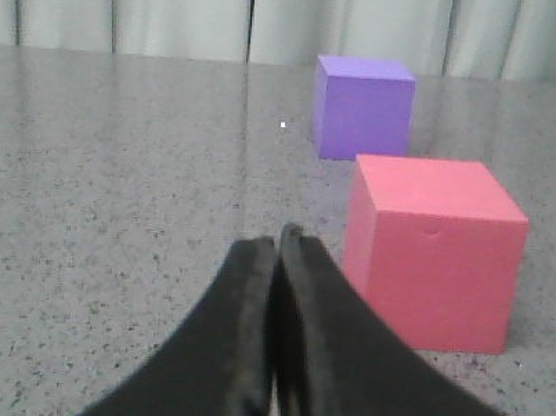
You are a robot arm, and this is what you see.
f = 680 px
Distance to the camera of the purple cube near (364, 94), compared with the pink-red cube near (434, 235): farther.
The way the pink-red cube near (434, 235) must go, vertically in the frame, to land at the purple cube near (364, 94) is up.
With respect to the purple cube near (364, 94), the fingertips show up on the left side of the frame.
